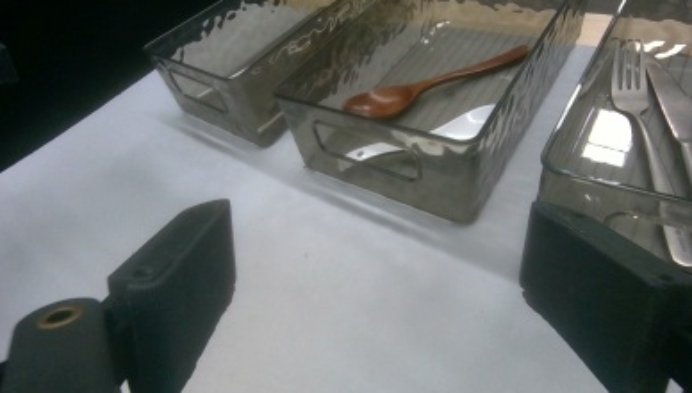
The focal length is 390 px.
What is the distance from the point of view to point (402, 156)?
26.6 cm

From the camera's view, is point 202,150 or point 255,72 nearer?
point 255,72

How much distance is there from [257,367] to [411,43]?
1.117ft

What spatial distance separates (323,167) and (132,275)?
248 millimetres

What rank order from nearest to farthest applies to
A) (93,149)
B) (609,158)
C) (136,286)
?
(136,286)
(609,158)
(93,149)

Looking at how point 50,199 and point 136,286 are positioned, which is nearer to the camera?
point 136,286

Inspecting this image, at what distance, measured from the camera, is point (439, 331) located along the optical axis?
0.219m

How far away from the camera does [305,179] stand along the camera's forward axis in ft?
1.060

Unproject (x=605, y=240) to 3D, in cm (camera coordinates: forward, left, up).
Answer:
(7.6, -5.1, -0.9)

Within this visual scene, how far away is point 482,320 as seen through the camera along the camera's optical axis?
0.715ft

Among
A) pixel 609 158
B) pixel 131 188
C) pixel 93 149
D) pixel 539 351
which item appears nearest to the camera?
pixel 539 351

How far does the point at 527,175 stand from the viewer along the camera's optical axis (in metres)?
0.275

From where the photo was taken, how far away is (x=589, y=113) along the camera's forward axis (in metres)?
0.299

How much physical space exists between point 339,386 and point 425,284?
0.077 metres

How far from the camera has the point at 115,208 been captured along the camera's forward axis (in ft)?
1.159

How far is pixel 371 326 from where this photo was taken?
23.0cm

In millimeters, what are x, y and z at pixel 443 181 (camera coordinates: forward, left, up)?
(236, -59, 9)

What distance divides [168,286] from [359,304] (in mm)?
187

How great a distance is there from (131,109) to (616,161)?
1.620ft

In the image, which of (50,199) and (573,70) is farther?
(50,199)

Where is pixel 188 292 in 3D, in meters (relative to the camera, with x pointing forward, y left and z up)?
(0.072, 0.029, -0.018)

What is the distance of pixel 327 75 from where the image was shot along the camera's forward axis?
0.319 metres

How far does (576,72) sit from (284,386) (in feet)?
1.101
